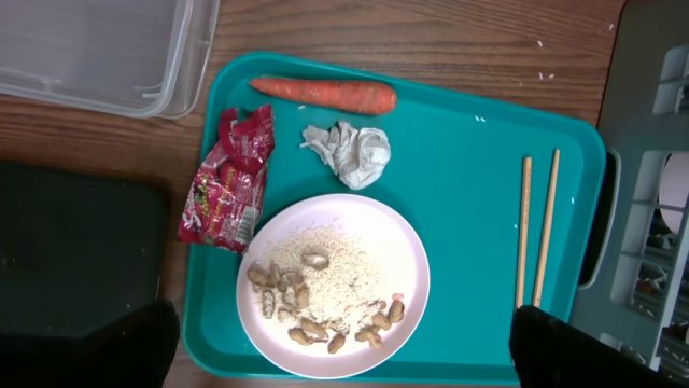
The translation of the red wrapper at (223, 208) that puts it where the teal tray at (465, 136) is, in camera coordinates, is 22.8 cm right, 7.2 cm up and 5.6 cm forward.
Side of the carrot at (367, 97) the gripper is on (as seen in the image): left
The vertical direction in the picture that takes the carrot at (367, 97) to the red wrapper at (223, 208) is down.
